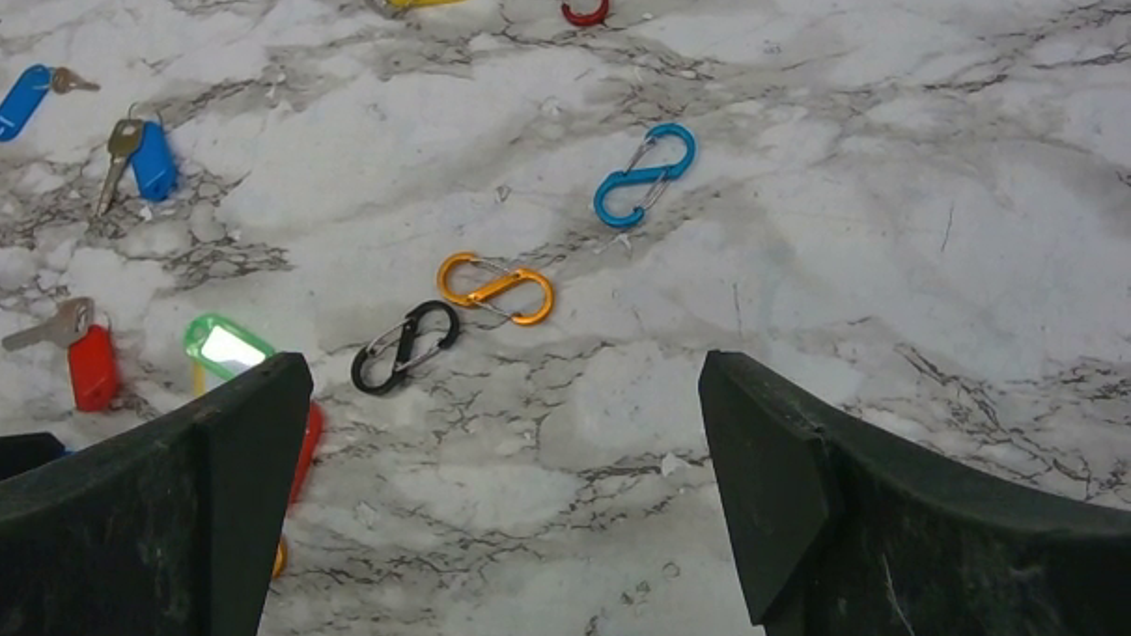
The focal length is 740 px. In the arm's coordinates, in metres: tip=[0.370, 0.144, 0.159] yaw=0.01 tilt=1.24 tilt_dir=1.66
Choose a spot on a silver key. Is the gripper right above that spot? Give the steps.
Silver key: pixel (71, 319)
Where the gripper would land: (605, 446)
Offset right in the image ~ -0.256 m
Offset up in the image ~ 0.070 m
Image right, in the arm's axes = (cos(yaw), sin(yaw)) = (cos(0.01), sin(0.01)) = (1.000, 0.010)
Image up, in the arm's axes = (-sin(yaw), cos(yaw)) = (-0.010, 1.000)
Move = offset right * image right + offset up * image up = -0.256 * (1.000, 0.010) + 0.070 * (-0.010, 1.000) = (-0.257, 0.067) m
Goal = tip + move = (0.370, 0.144) + (-0.257, 0.067) = (0.113, 0.211) m
Length of the move = sqrt((-0.257)**2 + 0.067**2) = 0.266 m
Lined up (within 0.02 m)? 0.266 >= 0.02, so no
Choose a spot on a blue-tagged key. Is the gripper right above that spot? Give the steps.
Blue-tagged key: pixel (153, 168)
Where the gripper would land: (605, 446)
Offset right in the image ~ -0.218 m
Offset up in the image ~ 0.143 m
Image right, in the arm's axes = (cos(yaw), sin(yaw)) = (cos(0.01), sin(0.01)) = (1.000, 0.010)
Image up, in the arm's axes = (-sin(yaw), cos(yaw)) = (-0.010, 1.000)
Move = offset right * image right + offset up * image up = -0.218 * (1.000, 0.010) + 0.143 * (-0.010, 1.000) = (-0.219, 0.141) m
Goal = tip + move = (0.370, 0.144) + (-0.219, 0.141) = (0.151, 0.285) m
Length of the move = sqrt((-0.219)**2 + 0.141**2) = 0.260 m
Lined up (within 0.02 m)? 0.260 >= 0.02, so no
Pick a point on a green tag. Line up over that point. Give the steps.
Green tag: pixel (221, 345)
Where the gripper would land: (605, 446)
Offset right in the image ~ -0.170 m
Offset up in the image ~ 0.051 m
Image right, in the arm's axes = (cos(yaw), sin(yaw)) = (cos(0.01), sin(0.01)) = (1.000, 0.010)
Image up, in the arm's axes = (-sin(yaw), cos(yaw)) = (-0.010, 1.000)
Move = offset right * image right + offset up * image up = -0.170 * (1.000, 0.010) + 0.051 * (-0.010, 1.000) = (-0.171, 0.049) m
Goal = tip + move = (0.370, 0.144) + (-0.171, 0.049) = (0.199, 0.193) m
Length of the move = sqrt((-0.171)**2 + 0.049**2) = 0.178 m
Already lined up (within 0.02 m)? 0.178 >= 0.02, so no
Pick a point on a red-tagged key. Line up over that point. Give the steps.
Red-tagged key: pixel (92, 357)
Where the gripper would land: (605, 446)
Offset right in the image ~ -0.236 m
Offset up in the image ~ 0.049 m
Image right, in the arm's axes = (cos(yaw), sin(yaw)) = (cos(0.01), sin(0.01)) = (1.000, 0.010)
Image up, in the arm's axes = (-sin(yaw), cos(yaw)) = (-0.010, 1.000)
Move = offset right * image right + offset up * image up = -0.236 * (1.000, 0.010) + 0.049 * (-0.010, 1.000) = (-0.236, 0.047) m
Goal = tip + move = (0.370, 0.144) + (-0.236, 0.047) = (0.134, 0.191) m
Length of the move = sqrt((-0.236)**2 + 0.047**2) = 0.241 m
Already lined up (within 0.02 m)? 0.241 >= 0.02, so no
